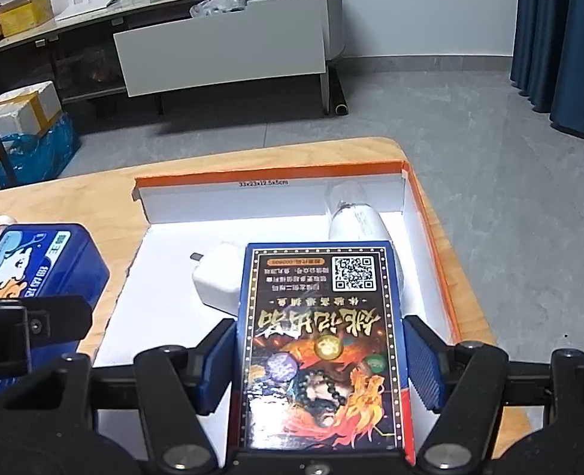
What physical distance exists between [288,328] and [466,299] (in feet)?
0.584

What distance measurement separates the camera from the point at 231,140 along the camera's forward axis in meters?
1.328

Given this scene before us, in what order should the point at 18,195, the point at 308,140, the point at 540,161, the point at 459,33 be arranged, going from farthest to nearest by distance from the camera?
the point at 459,33 → the point at 308,140 → the point at 540,161 → the point at 18,195

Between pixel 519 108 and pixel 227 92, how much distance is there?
106.0cm

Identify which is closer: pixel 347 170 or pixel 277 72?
pixel 347 170

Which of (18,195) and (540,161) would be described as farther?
(540,161)

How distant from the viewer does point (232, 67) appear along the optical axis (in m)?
1.201

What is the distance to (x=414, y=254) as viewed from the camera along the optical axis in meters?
0.307

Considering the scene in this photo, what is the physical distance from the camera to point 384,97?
1.474 metres

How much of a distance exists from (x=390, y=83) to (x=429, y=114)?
273 millimetres

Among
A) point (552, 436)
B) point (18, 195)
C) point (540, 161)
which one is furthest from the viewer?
point (540, 161)

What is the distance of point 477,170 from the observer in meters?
1.089

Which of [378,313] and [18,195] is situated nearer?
[378,313]

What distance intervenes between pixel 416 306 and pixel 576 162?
109.9 centimetres

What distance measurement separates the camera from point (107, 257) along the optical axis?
36.2cm

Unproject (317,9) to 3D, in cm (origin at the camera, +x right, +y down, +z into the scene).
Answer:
(6.3, -60.9, 108.7)

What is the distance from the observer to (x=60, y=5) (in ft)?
4.633

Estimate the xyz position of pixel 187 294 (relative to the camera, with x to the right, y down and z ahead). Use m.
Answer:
(-0.076, 0.041, 0.316)

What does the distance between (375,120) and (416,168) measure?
0.304 meters

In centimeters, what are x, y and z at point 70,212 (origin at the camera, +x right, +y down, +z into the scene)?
(-23.2, -2.5, 42.8)

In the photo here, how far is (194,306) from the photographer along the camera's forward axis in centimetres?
30.7

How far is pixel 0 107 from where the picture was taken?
3.788 ft

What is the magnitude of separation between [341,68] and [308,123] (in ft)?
1.513
